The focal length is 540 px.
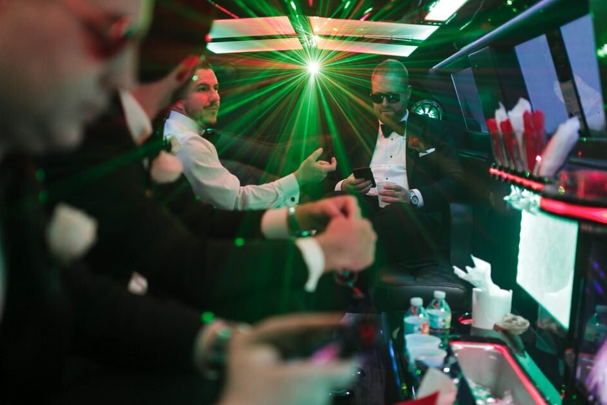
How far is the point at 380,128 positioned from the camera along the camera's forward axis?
14.5 ft

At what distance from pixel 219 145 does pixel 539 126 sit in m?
3.84

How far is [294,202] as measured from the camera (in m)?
3.95

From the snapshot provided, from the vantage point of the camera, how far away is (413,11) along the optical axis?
103 inches

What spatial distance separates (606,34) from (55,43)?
1.29m

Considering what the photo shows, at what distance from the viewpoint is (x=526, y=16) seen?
6.86ft

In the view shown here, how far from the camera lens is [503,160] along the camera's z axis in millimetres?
2104

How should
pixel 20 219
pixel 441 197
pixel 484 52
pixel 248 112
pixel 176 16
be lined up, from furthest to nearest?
pixel 248 112 → pixel 441 197 → pixel 484 52 → pixel 176 16 → pixel 20 219

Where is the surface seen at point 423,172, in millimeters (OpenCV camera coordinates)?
(909, -227, 4144)

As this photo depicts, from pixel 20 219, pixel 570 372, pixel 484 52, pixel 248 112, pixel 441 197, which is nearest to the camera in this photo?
pixel 20 219

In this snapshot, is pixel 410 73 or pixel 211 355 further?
pixel 410 73

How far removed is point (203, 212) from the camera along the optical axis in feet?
6.27

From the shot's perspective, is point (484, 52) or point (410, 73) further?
point (410, 73)

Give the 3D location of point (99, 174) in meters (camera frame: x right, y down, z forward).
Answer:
(-0.48, -0.06, 1.23)

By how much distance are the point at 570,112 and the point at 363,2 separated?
1.15m

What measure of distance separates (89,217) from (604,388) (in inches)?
52.8

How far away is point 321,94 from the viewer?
6.45m

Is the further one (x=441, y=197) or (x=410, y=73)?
(x=410, y=73)

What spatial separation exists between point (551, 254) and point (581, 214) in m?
1.40

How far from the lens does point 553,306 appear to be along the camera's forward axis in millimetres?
2166

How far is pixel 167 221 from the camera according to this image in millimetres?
1427

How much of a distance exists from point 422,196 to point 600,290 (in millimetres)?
2596

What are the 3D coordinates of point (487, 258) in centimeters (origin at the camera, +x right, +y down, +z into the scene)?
(124, 38, 373)
